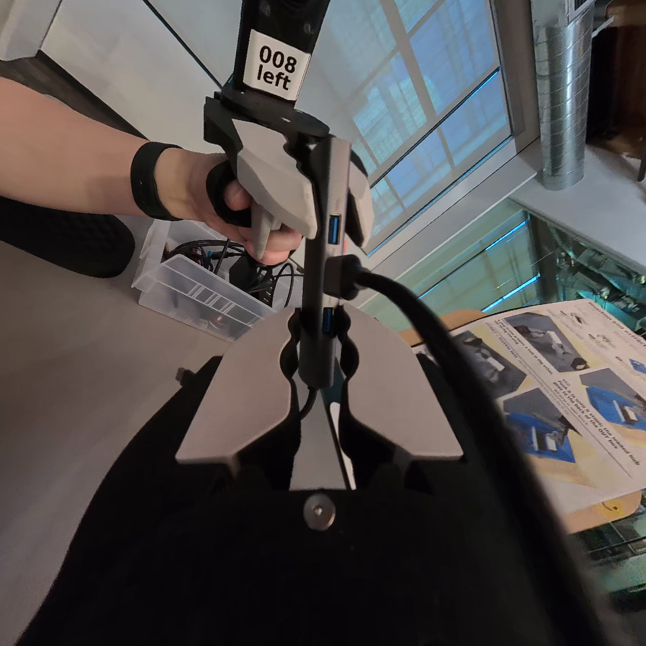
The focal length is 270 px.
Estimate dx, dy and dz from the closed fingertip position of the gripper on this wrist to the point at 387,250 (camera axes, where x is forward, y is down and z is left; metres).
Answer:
(3.488, -0.961, -0.869)

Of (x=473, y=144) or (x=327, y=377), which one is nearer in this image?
(x=327, y=377)

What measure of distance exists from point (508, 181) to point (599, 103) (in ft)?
2.889

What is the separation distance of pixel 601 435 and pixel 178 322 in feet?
1.903

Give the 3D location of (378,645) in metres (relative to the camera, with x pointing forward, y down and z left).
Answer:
(0.037, 0.044, -0.007)

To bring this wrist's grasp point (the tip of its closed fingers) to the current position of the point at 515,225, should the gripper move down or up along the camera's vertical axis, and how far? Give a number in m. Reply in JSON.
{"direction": "up", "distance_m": 1.417}

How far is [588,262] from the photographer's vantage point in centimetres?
310.9

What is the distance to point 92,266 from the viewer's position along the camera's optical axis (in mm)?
309

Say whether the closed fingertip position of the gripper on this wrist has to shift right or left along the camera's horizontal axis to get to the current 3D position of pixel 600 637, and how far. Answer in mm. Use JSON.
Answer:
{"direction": "right", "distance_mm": 42}

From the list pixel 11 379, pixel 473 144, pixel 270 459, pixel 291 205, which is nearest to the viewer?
pixel 270 459

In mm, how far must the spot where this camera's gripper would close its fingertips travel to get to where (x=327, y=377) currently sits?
36

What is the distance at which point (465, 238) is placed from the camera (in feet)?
11.233

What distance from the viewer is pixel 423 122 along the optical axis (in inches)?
106.91

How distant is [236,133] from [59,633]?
16.8 centimetres

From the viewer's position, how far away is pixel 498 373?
434 mm

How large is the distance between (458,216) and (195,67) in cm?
292.2

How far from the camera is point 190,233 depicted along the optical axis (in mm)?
476

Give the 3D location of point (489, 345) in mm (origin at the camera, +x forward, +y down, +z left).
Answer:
(467, 39, -287)

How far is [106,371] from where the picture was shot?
266mm

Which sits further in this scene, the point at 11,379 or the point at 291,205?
the point at 11,379

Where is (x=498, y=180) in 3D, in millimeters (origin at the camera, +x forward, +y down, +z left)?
(3105, -1636, -2010)

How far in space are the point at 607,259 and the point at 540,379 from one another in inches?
146.36

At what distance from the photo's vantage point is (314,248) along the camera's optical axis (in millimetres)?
121

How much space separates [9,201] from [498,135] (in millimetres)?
4025

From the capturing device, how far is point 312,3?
155mm

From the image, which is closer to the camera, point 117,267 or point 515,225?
point 117,267

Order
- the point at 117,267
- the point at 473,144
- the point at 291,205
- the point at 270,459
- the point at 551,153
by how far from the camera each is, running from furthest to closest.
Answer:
the point at 473,144 → the point at 551,153 → the point at 117,267 → the point at 291,205 → the point at 270,459
